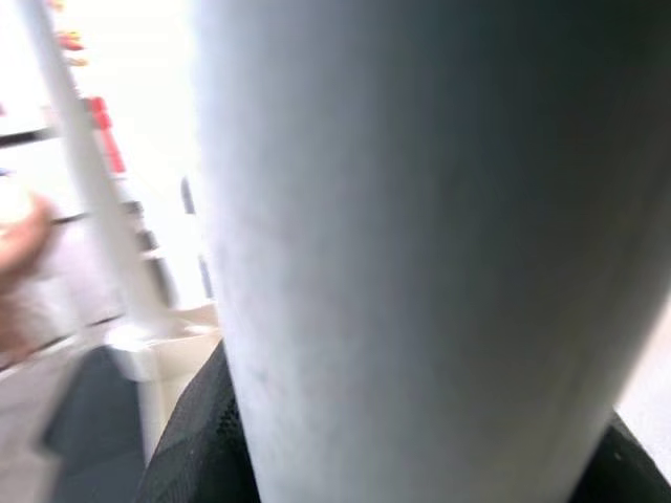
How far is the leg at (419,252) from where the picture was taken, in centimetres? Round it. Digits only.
6
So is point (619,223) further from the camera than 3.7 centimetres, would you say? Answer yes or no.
yes
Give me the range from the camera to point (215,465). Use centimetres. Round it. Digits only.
6
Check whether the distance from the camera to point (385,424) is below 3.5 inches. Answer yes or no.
yes
